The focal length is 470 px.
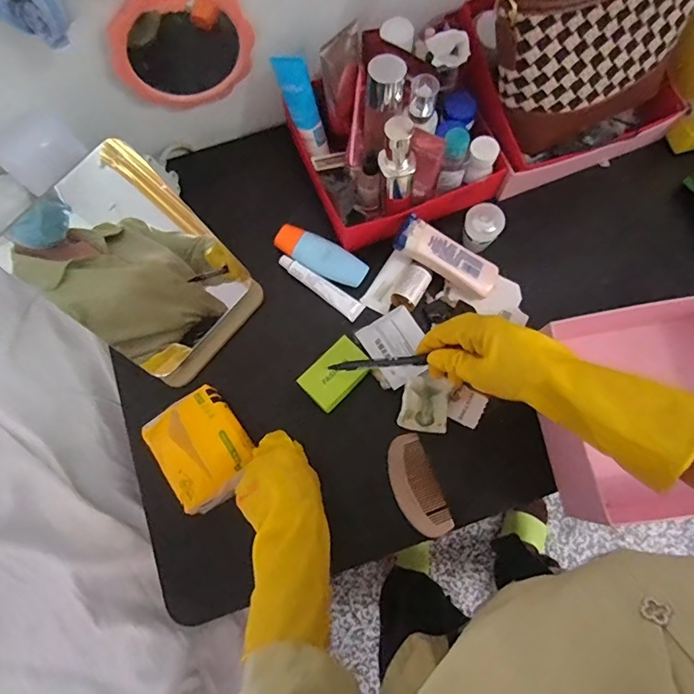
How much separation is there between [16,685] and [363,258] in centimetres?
73.0

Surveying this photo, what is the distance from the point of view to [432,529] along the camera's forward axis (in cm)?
52.5

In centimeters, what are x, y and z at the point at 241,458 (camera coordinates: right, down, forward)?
(-11.5, 12.2, 51.1)

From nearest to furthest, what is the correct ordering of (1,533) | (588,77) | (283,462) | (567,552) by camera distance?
(283,462)
(588,77)
(1,533)
(567,552)

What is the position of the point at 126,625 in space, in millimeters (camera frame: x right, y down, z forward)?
(-286, 361, 606)

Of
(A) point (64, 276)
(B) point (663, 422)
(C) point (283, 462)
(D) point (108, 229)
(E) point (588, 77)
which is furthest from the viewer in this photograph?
(D) point (108, 229)

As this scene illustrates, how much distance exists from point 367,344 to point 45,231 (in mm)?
755

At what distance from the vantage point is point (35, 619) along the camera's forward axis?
61.5 cm

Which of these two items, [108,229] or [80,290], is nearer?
[80,290]

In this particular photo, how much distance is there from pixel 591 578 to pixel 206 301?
93.4 cm

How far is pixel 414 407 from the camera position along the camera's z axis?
544 millimetres

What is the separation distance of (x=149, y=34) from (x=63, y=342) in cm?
43.3

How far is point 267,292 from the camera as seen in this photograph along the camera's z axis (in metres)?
0.61

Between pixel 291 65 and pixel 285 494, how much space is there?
18.92 inches

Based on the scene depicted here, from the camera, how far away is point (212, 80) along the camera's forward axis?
2.240 ft

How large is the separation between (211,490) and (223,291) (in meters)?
0.66

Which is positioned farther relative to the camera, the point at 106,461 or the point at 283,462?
the point at 106,461

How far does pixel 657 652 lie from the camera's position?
0.21 m

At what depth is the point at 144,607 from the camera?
62.2 centimetres

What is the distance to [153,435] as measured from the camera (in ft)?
1.70

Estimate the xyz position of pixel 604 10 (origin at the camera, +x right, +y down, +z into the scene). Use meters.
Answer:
(0.258, -0.336, 0.467)

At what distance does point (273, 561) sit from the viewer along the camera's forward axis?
1.339 feet

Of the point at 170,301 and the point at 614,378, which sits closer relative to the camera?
the point at 614,378
